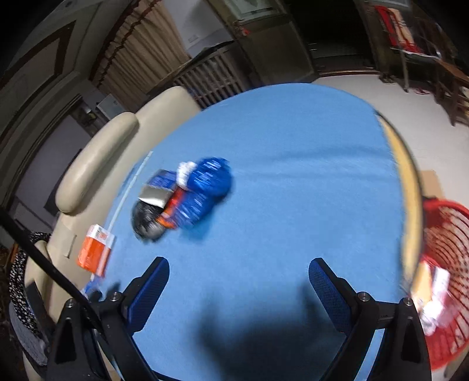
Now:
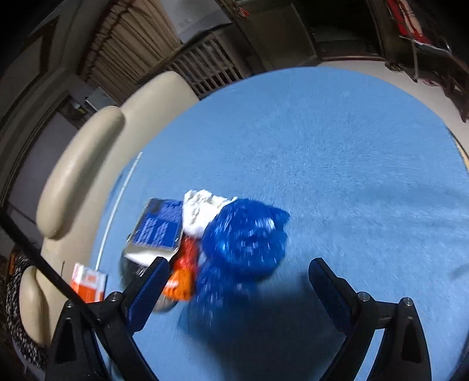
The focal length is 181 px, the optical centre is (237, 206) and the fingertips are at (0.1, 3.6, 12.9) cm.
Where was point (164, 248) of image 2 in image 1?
[166, 189]
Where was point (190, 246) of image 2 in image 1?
[180, 192]
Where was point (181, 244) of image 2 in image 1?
[175, 191]
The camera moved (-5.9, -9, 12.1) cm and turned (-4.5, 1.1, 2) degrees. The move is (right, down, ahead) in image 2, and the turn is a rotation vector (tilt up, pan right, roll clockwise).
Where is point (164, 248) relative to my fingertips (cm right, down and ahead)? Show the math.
In image 1: (166, 189)
Lens distortion: small
Corrected for the turn = (166, 189) rotated by (4.5, -1.1, -2) degrees = (160, 177)
Shift in y = 177 - 248 = -71 px
Pixels from centre = 177 - 206 = -29 px
Depth = (focal length · move down - pixels from centre · move ahead) / shift = (181 · (-9) - (-29) · 12.1) / (-71) = (-1629 - (-350.9)) / (-71) = -1278.1 / (-71) = 18.0 cm
Right of the camera ≈ -7.7 cm
Down from the camera ≈ 4.4 cm
Offset = (right, down, depth) - fingertips = (-7.7, 4.4, 18.0) - (0.1, 3.6, 12.9) = (-7.8, 0.8, 5.1) cm
Is that point where the fingertips would close? no
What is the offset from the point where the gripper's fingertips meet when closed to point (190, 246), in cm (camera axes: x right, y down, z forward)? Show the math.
In image 1: (180, 192)
Lens distortion: small
Corrected for the turn = (180, 192) rotated by (4.5, -1.1, -2) degrees = (175, 180)
Shift in y = 180 - 246 = -66 px
Pixels from centre = 180 - 206 = -26 px
Depth = (focal length · move down - pixels from centre · move ahead) / shift = (181 · (-9) - (-26) · 12.1) / (-66) = (-1629 - (-314.6)) / (-66) = -1314.4 / (-66) = 19.9 cm
Right of the camera = (x - centre x) · depth / focal length = (190 - 237) · 19.9 / 181 = -5.2 cm
Down from the camera = (y - centre y) · depth / focal length = (246 - 206) · 19.9 / 181 = 4.4 cm
Offset = (right, down, depth) - fingertips = (-5.2, 4.4, 19.9) - (0.1, 3.6, 12.9) = (-5.3, 0.8, 7.0) cm
Is that point where the fingertips would close? no
